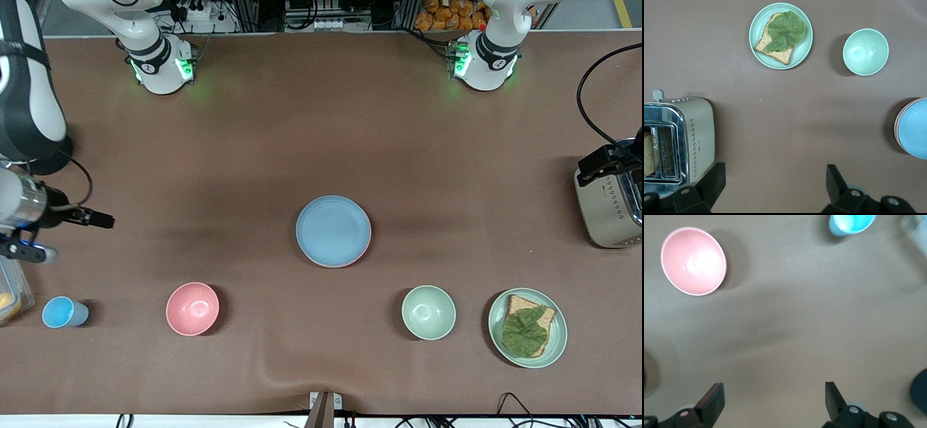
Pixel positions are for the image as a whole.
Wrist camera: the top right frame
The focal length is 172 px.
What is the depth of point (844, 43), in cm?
55.1
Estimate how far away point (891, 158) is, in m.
0.60
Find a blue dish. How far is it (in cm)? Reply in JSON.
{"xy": [915, 128], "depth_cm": 56.1}
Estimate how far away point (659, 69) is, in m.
0.57
